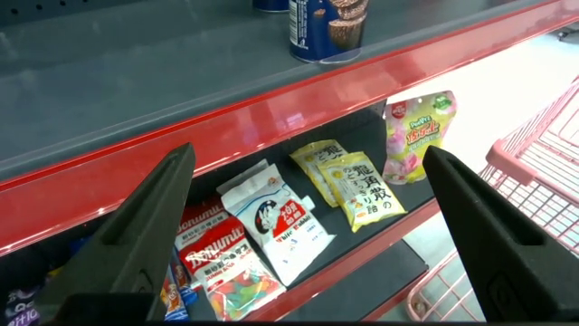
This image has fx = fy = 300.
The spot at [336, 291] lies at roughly 88.4 cm from the camera.
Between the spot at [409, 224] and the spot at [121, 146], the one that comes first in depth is the spot at [121, 146].
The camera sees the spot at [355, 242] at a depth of 59.7 cm.
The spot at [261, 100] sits 22.4 cm from the camera.
